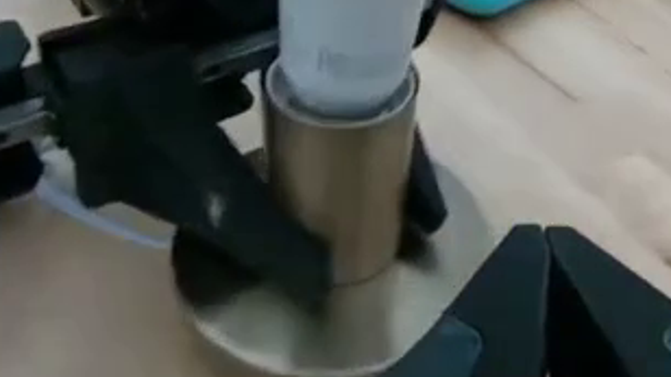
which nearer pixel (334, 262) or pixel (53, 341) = pixel (334, 262)
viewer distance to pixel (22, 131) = 20.8 cm
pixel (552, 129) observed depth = 32.5 cm
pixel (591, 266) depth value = 8.4 cm
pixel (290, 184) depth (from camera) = 18.9 cm
